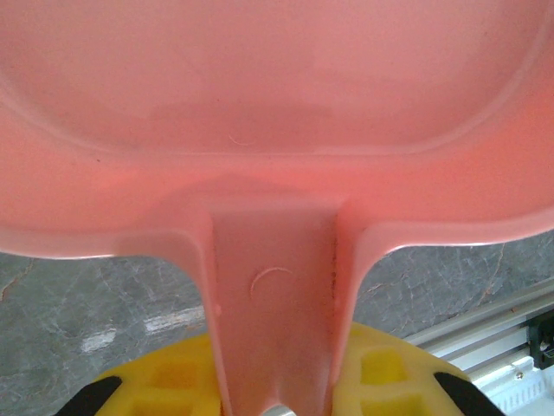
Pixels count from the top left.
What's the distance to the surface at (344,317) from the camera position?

6.3 cm

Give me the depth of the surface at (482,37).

7.4 cm

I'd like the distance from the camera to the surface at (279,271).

6.4 cm

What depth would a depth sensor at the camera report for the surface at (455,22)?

7.3 cm

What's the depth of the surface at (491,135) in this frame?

7.5 cm

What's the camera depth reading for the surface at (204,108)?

7.8 cm

